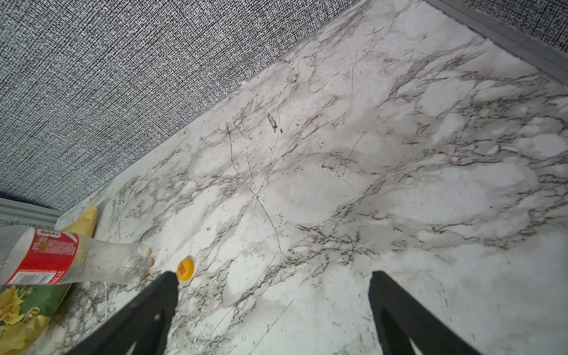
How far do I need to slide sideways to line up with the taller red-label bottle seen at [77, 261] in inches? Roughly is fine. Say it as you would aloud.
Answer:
Eleven inches to the left
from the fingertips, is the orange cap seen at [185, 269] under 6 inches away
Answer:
No
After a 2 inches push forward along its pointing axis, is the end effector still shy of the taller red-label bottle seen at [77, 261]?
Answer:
Yes
